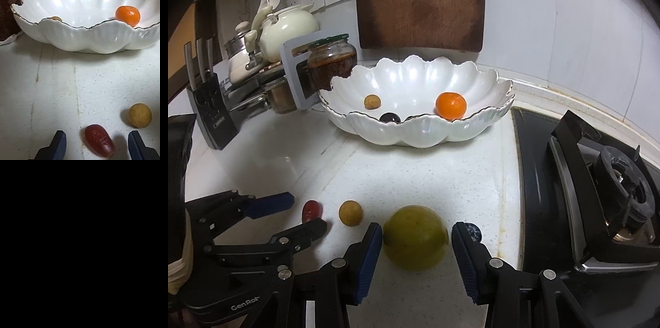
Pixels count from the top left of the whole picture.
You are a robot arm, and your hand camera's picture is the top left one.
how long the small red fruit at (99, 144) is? Approximately 1.3 inches.
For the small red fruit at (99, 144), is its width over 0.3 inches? Yes
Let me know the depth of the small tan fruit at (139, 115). 5.3 inches from the camera.
